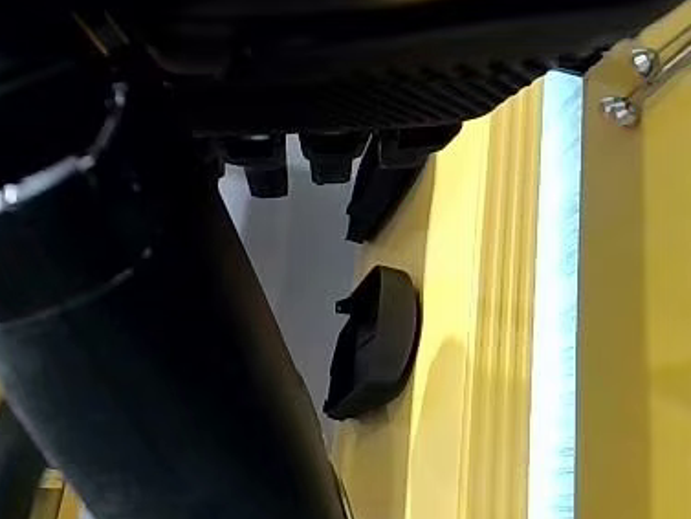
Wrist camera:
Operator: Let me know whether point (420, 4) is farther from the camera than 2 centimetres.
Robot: yes
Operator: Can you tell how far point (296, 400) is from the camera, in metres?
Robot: 0.086 metres
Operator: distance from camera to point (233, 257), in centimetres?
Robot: 7.6 centimetres
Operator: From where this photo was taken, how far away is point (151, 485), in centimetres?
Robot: 7.2 centimetres
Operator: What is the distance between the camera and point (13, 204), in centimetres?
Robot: 5.2 centimetres
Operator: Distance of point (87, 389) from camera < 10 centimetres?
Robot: yes
